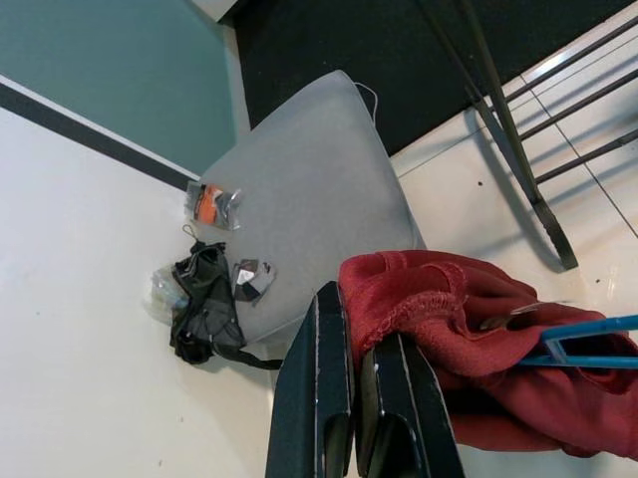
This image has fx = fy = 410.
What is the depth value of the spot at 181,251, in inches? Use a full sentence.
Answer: The estimated depth of the spot at 181,251 from the camera is 43.3 in.
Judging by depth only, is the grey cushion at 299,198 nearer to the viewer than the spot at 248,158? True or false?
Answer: True.
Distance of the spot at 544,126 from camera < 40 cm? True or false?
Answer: False.
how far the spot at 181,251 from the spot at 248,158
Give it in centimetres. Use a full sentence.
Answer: The actual distance between the spot at 181,251 and the spot at 248,158 is close to 31.0 cm.
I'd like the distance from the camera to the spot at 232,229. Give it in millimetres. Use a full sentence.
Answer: Measured from the camera, the spot at 232,229 is 1005 mm away.
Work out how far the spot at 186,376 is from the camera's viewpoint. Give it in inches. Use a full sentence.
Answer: The z-distance from the camera to the spot at 186,376 is 37.8 in.
